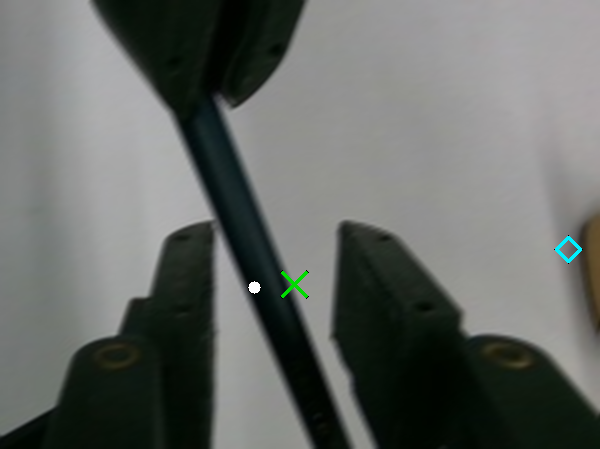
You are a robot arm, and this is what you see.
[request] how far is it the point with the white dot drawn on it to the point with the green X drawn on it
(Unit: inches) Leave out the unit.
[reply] 4.2
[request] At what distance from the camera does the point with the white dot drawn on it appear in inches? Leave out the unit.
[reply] 3.5
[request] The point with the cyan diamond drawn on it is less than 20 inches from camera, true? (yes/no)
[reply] Yes
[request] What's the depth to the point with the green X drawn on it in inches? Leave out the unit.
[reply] 7.6
